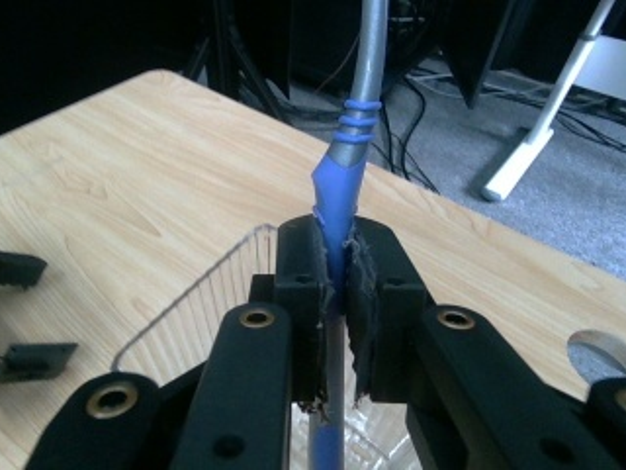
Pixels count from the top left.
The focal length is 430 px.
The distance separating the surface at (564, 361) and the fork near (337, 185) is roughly 10.5 in.
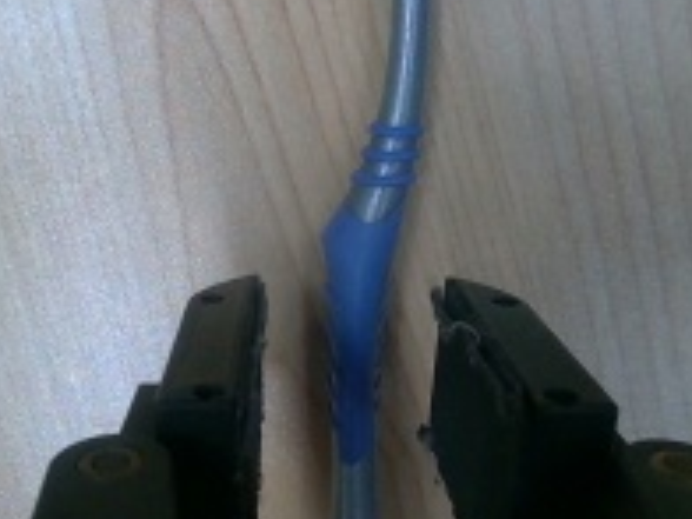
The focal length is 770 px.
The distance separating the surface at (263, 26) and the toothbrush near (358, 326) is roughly 1.9 in.
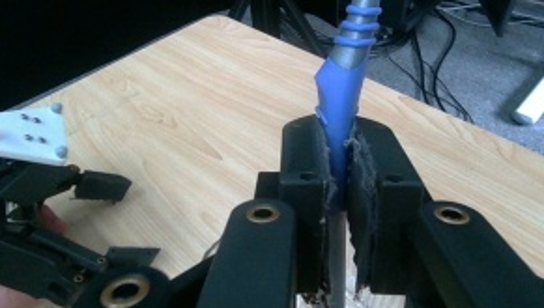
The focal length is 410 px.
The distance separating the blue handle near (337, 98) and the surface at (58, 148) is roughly 7.8 in.
